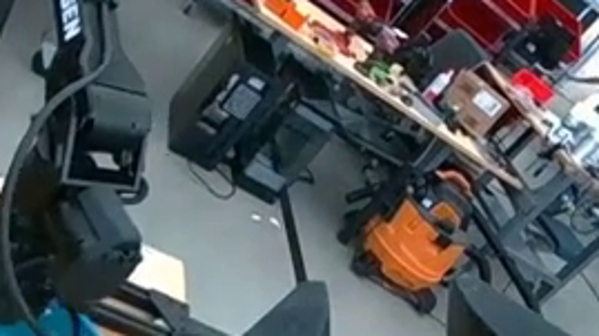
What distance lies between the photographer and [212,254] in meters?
2.83

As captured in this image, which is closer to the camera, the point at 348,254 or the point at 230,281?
the point at 230,281

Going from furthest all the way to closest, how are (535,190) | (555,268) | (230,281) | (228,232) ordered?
(555,268)
(535,190)
(228,232)
(230,281)

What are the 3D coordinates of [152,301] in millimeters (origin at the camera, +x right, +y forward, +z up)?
(-190, 933, -173)

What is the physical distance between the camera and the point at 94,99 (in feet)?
1.79

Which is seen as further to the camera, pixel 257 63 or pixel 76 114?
pixel 257 63

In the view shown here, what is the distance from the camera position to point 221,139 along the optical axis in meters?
3.30

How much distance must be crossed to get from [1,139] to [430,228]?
1891 millimetres

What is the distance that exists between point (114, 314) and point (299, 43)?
238.0cm

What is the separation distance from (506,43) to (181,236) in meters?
2.95

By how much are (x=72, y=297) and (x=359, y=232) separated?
3.11 metres

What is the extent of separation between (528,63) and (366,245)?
1943mm

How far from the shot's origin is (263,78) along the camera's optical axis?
318.3 cm

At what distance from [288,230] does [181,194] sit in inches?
23.18

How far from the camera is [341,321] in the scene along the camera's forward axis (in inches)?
119.64

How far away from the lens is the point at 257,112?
3.27 meters

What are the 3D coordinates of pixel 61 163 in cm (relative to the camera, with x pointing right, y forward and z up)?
(-17.7, 53.8, 0.3)

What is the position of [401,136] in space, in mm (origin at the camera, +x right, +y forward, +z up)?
(552, 3871, 166)

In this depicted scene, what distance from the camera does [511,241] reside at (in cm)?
389.2

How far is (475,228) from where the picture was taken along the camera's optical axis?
3.67 metres

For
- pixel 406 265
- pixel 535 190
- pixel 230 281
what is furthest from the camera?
pixel 535 190

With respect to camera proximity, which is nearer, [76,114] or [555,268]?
[76,114]

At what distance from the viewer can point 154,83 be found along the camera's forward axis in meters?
3.58
